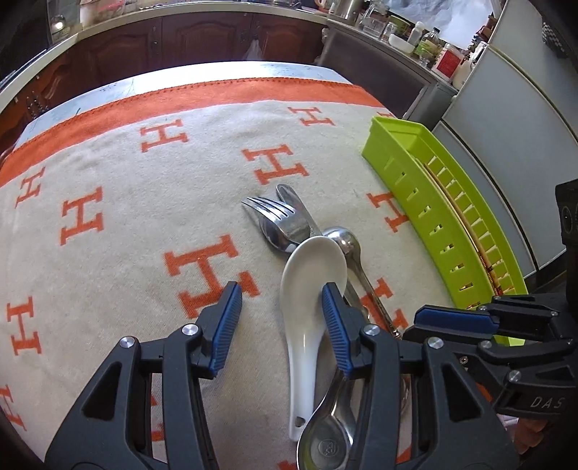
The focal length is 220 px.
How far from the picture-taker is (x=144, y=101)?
0.206m

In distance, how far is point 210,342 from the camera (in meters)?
0.073

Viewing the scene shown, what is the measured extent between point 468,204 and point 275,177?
0.792 feet

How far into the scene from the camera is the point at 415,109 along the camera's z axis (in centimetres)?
55.9

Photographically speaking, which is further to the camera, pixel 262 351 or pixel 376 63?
pixel 376 63

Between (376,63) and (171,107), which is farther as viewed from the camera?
(376,63)

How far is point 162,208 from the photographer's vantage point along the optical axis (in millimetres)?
142

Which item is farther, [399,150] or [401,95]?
[401,95]

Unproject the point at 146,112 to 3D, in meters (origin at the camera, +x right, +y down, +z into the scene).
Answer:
(-0.156, -0.130, 0.194)

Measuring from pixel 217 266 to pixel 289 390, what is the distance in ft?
0.288

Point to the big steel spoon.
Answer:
[327,444]

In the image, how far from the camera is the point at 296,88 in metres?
0.291

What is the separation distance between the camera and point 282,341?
4.62 inches

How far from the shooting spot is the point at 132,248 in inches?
4.82

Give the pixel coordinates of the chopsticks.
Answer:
[468,230]

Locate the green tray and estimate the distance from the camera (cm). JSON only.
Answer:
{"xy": [415, 180], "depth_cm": 17.5}

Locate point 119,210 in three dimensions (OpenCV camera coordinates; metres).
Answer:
(-0.122, -0.012, 0.132)

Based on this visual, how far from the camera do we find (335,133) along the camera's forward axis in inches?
9.46

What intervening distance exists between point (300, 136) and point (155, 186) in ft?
0.491

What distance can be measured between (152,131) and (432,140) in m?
0.337

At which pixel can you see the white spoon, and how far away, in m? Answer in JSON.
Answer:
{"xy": [310, 289], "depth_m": 0.122}
